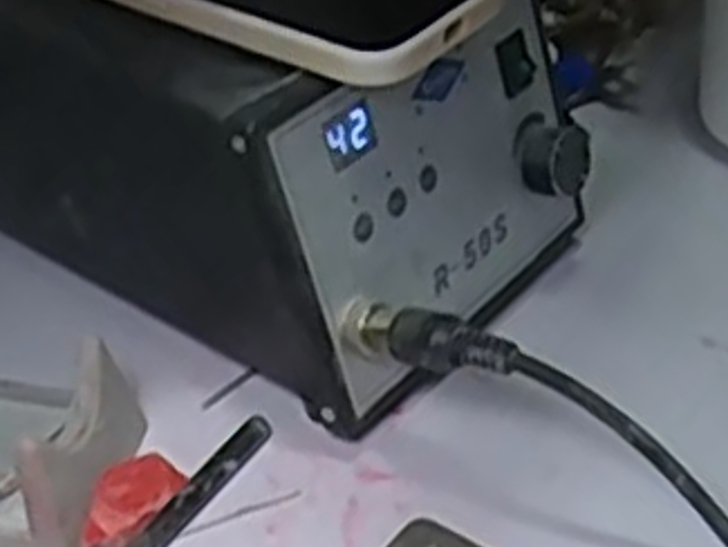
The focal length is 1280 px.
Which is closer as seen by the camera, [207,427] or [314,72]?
[314,72]

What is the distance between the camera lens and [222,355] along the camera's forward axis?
44.1cm

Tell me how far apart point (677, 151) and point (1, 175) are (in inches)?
10.76

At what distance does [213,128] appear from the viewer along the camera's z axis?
1.204 ft

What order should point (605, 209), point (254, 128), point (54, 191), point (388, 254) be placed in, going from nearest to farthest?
point (254, 128) < point (388, 254) < point (54, 191) < point (605, 209)

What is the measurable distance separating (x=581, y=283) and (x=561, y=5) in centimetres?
14.9

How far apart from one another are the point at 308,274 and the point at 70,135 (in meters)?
0.104

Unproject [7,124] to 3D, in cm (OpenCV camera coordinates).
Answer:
(-12.4, -5.2, 44.6)

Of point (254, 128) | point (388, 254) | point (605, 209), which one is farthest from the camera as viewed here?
point (605, 209)

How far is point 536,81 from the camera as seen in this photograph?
44.9 cm

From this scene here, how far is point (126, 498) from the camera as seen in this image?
38.2 centimetres

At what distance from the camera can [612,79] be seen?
58.9 centimetres

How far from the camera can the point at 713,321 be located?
45.1 centimetres

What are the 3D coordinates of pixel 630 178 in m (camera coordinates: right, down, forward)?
(0.108, -0.039, 0.520)

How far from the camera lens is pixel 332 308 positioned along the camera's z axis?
0.388 metres

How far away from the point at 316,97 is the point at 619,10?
0.233 m

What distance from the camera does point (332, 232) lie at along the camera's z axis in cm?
38.5

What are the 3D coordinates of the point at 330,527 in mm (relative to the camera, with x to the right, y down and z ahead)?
(-10, 76, 386)

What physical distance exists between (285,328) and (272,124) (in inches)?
2.72

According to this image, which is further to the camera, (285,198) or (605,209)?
(605,209)

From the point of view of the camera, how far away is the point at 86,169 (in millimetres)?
428

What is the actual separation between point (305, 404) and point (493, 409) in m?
0.062

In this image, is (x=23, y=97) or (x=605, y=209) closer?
(x=23, y=97)
